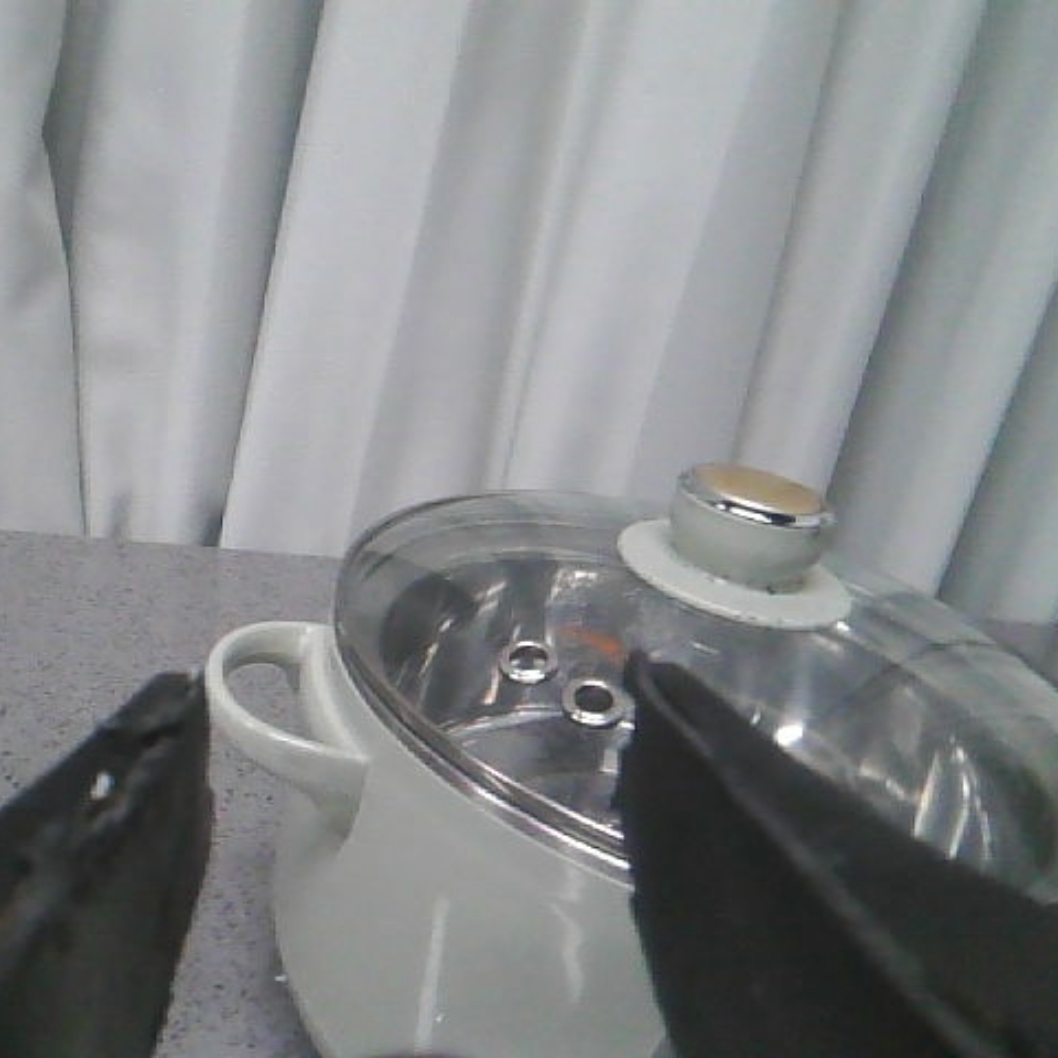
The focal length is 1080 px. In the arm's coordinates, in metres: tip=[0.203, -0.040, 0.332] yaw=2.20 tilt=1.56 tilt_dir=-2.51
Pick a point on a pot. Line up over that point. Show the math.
Pot: pixel (450, 876)
Going straight down, the gripper lands: below the picture
Gap right in the picture ≈ 0.032 m
Gap up in the picture ≈ 0.117 m
Picture right, in the arm's axes = (cos(yaw), sin(yaw)) = (cos(2.20), sin(2.20)) = (-0.589, 0.808)
Picture up, in the arm's axes = (-sin(yaw), cos(yaw)) = (-0.808, -0.589)
Move = gap right × picture right + gap up × picture up = 0.032 × (-0.589, 0.808) + 0.117 × (-0.808, -0.589) = (-0.113, -0.043) m
New position = tip + move = (0.203, -0.040) + (-0.113, -0.043) = (0.090, -0.083) m
Length of the move = √((-0.113)² + (-0.043)²) = 0.121 m
Lined up already (within 0.02 m)? 0.121 ≥ 0.02, so no
